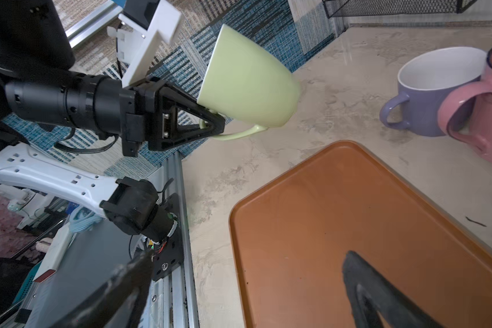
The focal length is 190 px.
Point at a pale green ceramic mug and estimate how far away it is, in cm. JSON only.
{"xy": [250, 88], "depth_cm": 19.8}
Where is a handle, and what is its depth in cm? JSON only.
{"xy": [401, 98], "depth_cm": 27.3}
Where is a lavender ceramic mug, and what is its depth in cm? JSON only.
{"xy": [442, 69], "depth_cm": 28.8}
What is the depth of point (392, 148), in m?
0.313
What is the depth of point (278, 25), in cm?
63.8
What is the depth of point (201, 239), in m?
0.395
